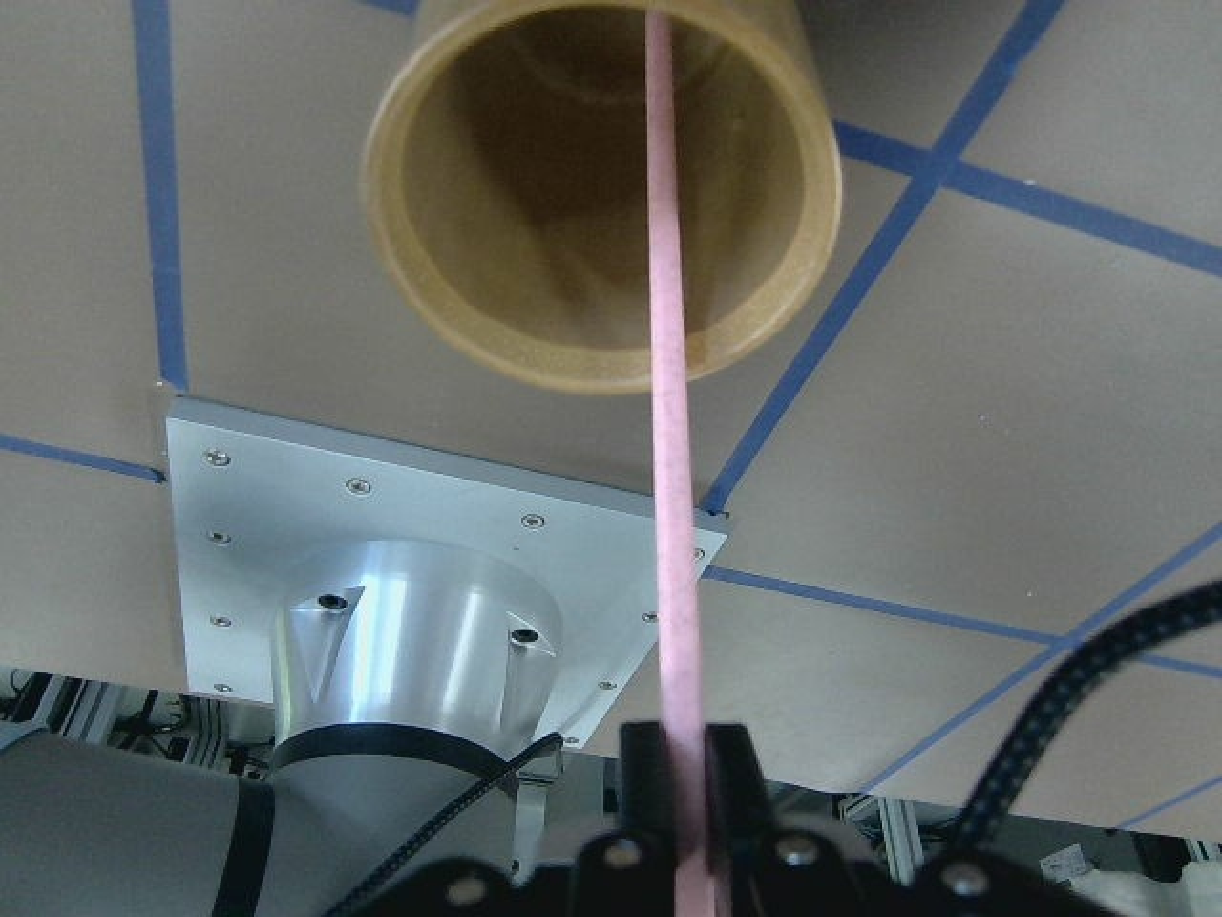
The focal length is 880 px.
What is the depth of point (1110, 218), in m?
0.29
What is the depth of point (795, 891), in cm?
10.5
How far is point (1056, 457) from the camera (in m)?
0.39
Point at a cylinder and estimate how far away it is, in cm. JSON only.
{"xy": [503, 182], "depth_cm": 20.5}
